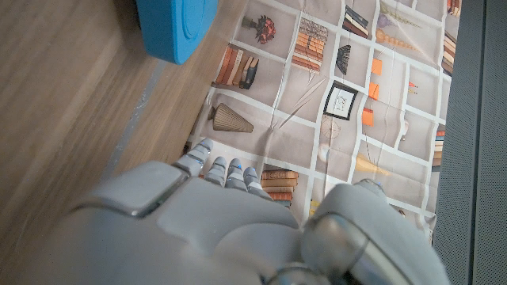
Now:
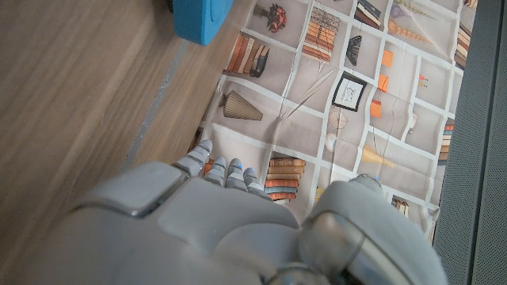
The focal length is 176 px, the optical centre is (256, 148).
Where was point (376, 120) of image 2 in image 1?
[369, 129]
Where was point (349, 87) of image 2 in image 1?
[340, 96]
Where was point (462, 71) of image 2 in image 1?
[450, 77]
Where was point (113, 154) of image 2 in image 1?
[79, 185]
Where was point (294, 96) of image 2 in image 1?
[285, 107]
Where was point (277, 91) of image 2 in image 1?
[268, 102]
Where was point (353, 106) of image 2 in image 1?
[345, 115]
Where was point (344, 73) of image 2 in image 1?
[335, 82]
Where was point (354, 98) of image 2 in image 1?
[345, 107]
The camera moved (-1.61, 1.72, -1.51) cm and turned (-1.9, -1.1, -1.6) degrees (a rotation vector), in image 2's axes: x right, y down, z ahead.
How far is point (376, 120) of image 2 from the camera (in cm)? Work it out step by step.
In image 1: (369, 129)
Lens distortion: small
With the camera's turn undone = (369, 129) rotated by (1.9, 1.1, 1.6) degrees = (375, 126)
Parallax in y = 126 − 120 = 6 px, too small to triangulate
Depth ≈ 61.1 cm
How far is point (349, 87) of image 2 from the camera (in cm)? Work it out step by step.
In image 1: (340, 96)
Lens distortion: small
With the camera's turn undone = (340, 96) rotated by (1.9, 1.1, 1.6) degrees = (347, 92)
Parallax in y = 92 − 87 = 5 px, too small to triangulate
Depth ≈ 61.2 cm
